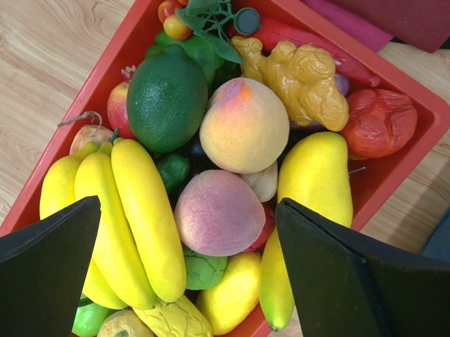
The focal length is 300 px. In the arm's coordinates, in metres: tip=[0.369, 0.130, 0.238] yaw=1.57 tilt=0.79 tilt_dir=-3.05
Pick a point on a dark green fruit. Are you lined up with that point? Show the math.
Dark green fruit: pixel (167, 98)
Spot straight below the gripper: (199, 175)
Gap right in the picture ≈ -0.022 m
Gap up in the picture ≈ 0.062 m
Picture right, in the arm's axes = (cos(yaw), sin(yaw)) = (cos(1.57), sin(1.57)) = (0.001, 1.000)
Picture up, in the arm's axes = (-sin(yaw), cos(yaw)) = (-1.000, 0.001)
Move = gap right × picture right + gap up × picture up = -0.022 × (0.001, 1.000) + 0.062 × (-1.000, 0.001) = (-0.062, -0.022) m
New position = tip + move = (0.369, 0.130) + (-0.062, -0.022) = (0.307, 0.108) m
Distance to move = √((-0.062)² + (-0.022)²) = 0.066 m
Lined up (within 0.02 m)? 0.066 ≥ 0.02, so no
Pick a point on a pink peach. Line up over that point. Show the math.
Pink peach: pixel (218, 210)
Spot straight below the gripper: (199, 175)
Gap right in the picture ≈ 0.016 m
Gap up in the picture ≈ -0.025 m
Picture right, in the arm's axes = (cos(yaw), sin(yaw)) = (cos(1.57), sin(1.57)) = (0.001, 1.000)
Picture up, in the arm's axes = (-sin(yaw), cos(yaw)) = (-1.000, 0.001)
Move = gap right × picture right + gap up × picture up = 0.016 × (0.001, 1.000) + (-0.025) × (-1.000, 0.001) = (0.025, 0.016) m
New position = tip + move = (0.369, 0.130) + (0.025, 0.016) = (0.394, 0.146) m
Distance to move = √(0.025² + 0.016²) = 0.030 m
Lined up already (within 0.02 m)? 0.030 ≥ 0.02, so no
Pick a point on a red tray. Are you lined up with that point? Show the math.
Red tray: pixel (431, 112)
Spot straight below the gripper: (199, 175)
Gap right in the picture ≈ 0.197 m
Gap up in the picture ≈ 0.052 m
Picture right, in the arm's axes = (cos(yaw), sin(yaw)) = (cos(1.57), sin(1.57)) = (0.001, 1.000)
Picture up, in the arm's axes = (-sin(yaw), cos(yaw)) = (-1.000, 0.001)
Move = gap right × picture right + gap up × picture up = 0.197 × (0.001, 1.000) + 0.052 × (-1.000, 0.001) = (-0.052, 0.197) m
New position = tip + move = (0.369, 0.130) + (-0.052, 0.197) = (0.317, 0.327) m
Distance to move = √((-0.052)² + 0.197²) = 0.204 m
Lined up (within 0.02 m)? 0.204 ≥ 0.02, so no
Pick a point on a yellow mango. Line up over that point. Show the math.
Yellow mango: pixel (316, 175)
Spot straight below the gripper: (199, 175)
Gap right in the picture ≈ 0.099 m
Gap up in the picture ≈ 0.000 m
Picture right, in the arm's axes = (cos(yaw), sin(yaw)) = (cos(1.57), sin(1.57)) = (0.001, 1.000)
Picture up, in the arm's axes = (-sin(yaw), cos(yaw)) = (-1.000, 0.001)
Move = gap right × picture right + gap up × picture up = 0.099 × (0.001, 1.000) + 0.000 × (-1.000, 0.001) = (0.000, 0.099) m
New position = tip + move = (0.369, 0.130) + (0.000, 0.099) = (0.369, 0.229) m
Distance to move = √(0.000² + 0.099²) = 0.099 m
Lined up already (within 0.02 m)? 0.099 ≥ 0.02, so no
